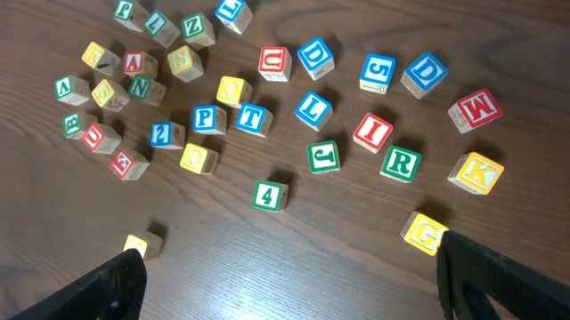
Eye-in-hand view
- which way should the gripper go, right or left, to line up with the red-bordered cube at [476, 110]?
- right
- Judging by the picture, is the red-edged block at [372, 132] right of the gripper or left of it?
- right
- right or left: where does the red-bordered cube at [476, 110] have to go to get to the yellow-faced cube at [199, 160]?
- left
